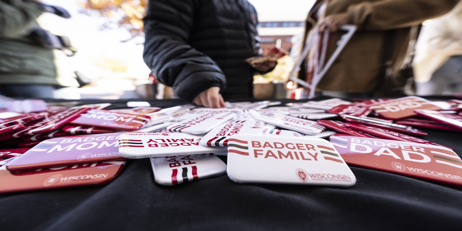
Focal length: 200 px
Question: What length does the badger family button at x=286, y=161 have?
(a) 16 centimetres
(b) 2 centimetres
(c) 3 centimetres
(d) 7 centimetres
Answer: (d) 7 centimetres

Question: Now find how far the badger family button at x=286, y=161 is from the badge pin at x=186, y=168.
(a) 9 centimetres
(b) 3 centimetres
(c) 6 centimetres
(d) 4 centimetres
Answer: (c) 6 centimetres

